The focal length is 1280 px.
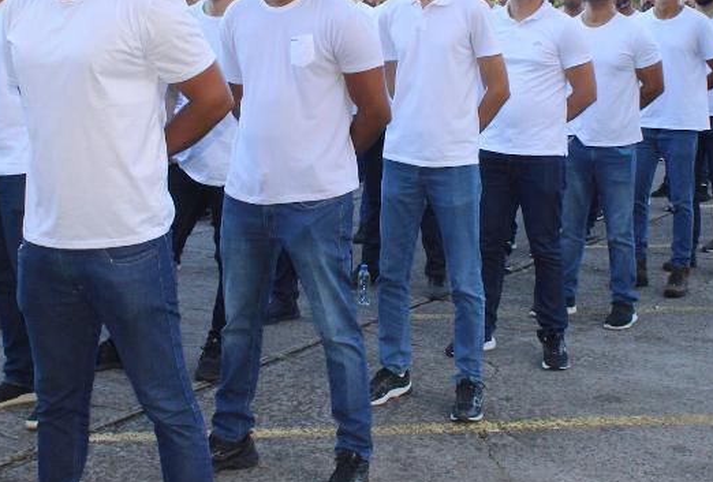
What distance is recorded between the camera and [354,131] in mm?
4917

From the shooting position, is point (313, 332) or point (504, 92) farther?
point (313, 332)

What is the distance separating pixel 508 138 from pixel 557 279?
750 millimetres

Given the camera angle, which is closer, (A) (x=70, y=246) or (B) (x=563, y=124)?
(A) (x=70, y=246)

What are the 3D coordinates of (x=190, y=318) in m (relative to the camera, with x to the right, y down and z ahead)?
(-0.98, 0.46, 7.69)

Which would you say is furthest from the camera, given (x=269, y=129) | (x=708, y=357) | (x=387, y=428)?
(x=708, y=357)

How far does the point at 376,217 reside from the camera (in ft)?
29.6

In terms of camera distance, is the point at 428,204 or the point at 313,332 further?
the point at 313,332

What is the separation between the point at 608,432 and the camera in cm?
550

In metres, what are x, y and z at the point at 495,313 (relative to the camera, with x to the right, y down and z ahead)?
(0.74, 0.38, 6.86)

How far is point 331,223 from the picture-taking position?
15.6ft

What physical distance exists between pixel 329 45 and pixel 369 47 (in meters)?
0.15

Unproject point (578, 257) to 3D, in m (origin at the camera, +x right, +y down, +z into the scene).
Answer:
(1.31, 0.10, 7.55)

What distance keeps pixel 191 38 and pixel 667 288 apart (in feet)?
17.6

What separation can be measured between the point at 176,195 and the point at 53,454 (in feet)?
9.51

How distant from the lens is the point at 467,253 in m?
5.74

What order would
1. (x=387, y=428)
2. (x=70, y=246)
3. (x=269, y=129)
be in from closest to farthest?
(x=70, y=246)
(x=269, y=129)
(x=387, y=428)

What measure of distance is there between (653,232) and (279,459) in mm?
6605

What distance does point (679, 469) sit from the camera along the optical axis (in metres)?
5.04

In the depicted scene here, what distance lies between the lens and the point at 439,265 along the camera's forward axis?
879cm

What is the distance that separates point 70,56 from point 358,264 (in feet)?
19.5

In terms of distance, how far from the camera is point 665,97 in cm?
852

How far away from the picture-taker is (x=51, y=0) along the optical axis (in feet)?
12.4
